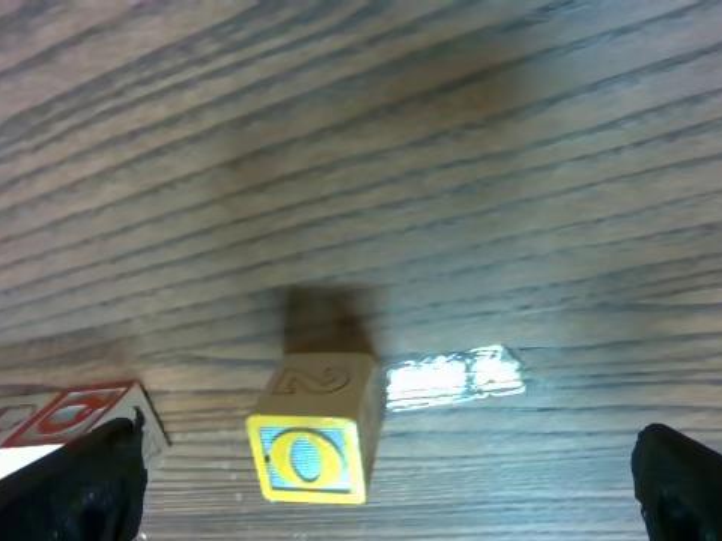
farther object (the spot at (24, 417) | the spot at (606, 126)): the spot at (24, 417)
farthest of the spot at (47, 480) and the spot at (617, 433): the spot at (617, 433)
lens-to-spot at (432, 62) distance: 0.114 m
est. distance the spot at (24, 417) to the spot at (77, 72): 0.113 m
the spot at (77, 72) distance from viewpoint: 0.132 m
